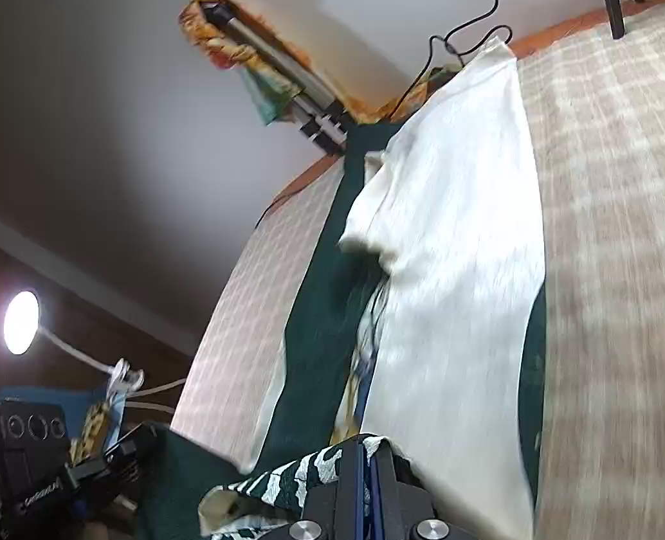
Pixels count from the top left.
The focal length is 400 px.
[request] Of pixel (258, 431) and pixel (559, 229), which lies nearer to the camera?
[reply] Pixel (559, 229).
[request] From the camera's point of view, is pixel (364, 204) more than 0.16 m away? Answer yes or no.
[reply] Yes.
[request] What's the distance between pixel (357, 397) and pixel (364, 204)? Roughly is fine.
[reply] 0.16 m.
[request] From the camera, how far is pixel (357, 397)? Roughly is fine.
[reply] 0.23 m.
[request] depth from camera for pixel (239, 92)
Roughly is fine.
[reply] 0.64 m.
[request] Can you tell how far pixel (153, 165) is from the camera? Roughly is fine.
[reply] 0.84 m.
[request] How far from the camera would you say pixel (219, 190) is? Roughly is fine.
[reply] 0.88 m.
